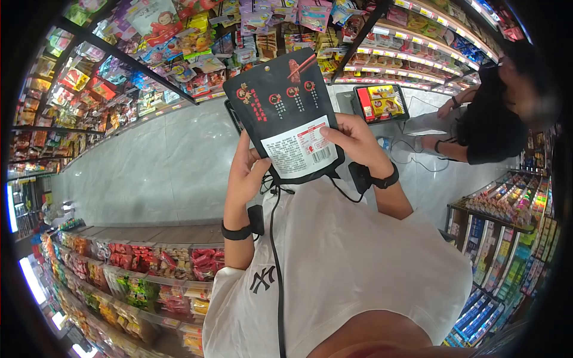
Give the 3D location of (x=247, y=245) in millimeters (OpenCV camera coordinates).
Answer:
(-83, 140, 363)

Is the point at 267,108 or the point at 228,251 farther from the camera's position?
the point at 228,251

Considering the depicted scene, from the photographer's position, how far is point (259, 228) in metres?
0.389

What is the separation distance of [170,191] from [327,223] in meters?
1.549

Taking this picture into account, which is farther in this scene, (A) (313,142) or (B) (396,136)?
(B) (396,136)

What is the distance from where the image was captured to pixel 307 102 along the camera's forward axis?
0.276 metres

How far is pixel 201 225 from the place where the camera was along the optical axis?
144.7 centimetres

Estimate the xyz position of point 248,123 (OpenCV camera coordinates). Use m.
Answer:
(-0.065, -0.093, 0.296)

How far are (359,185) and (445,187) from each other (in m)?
1.666

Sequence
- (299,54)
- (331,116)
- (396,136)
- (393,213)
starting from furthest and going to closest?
(396,136)
(393,213)
(331,116)
(299,54)

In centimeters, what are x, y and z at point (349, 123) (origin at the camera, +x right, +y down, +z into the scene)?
(10.7, -9.4, 29.2)

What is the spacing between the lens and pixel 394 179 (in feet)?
1.046

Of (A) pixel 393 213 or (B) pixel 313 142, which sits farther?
(A) pixel 393 213

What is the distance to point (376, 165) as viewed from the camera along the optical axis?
302 millimetres

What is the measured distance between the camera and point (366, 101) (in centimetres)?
108.4

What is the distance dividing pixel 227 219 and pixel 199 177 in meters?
1.267

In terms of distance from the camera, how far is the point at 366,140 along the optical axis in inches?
11.33

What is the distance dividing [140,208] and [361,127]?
194.0 cm

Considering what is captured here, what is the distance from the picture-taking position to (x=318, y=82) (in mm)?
266

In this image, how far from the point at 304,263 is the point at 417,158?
1.574m

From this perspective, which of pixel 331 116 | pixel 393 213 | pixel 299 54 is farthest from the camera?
pixel 393 213

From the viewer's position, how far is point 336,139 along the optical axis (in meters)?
0.291

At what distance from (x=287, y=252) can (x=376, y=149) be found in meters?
0.231
